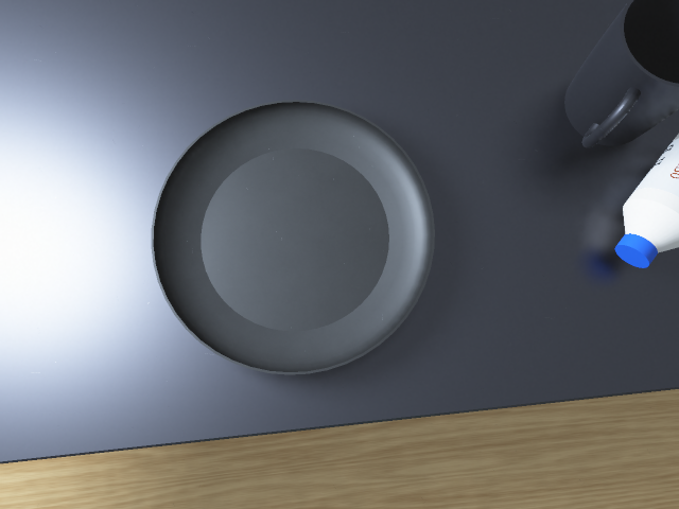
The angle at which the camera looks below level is 78°.
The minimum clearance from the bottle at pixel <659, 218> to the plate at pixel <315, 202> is 6 inches.
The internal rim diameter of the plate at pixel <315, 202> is 10 inches.
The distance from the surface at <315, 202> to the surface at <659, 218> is 11 inches.
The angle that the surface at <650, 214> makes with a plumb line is 43°.
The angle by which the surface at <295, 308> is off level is 0°.
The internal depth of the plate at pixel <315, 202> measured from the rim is 1 inch.
